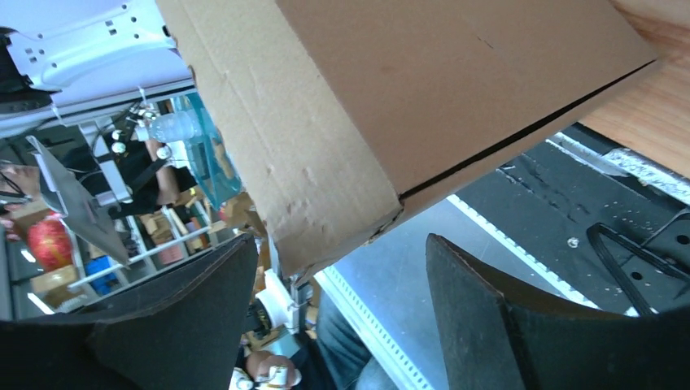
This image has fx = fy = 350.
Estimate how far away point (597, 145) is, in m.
0.232
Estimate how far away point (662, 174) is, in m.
0.210
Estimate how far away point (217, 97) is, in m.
0.162
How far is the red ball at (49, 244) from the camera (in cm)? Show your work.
Actual size ≈ 60.1 cm
Edges: (39, 221), (60, 267)
Size in the image = sqrt((60 - 39)^2 + (267 - 221)^2) = 51 px
Depth = focal length * actual size / size in the image = 350 * 60.1 / 51 = 412.5 cm
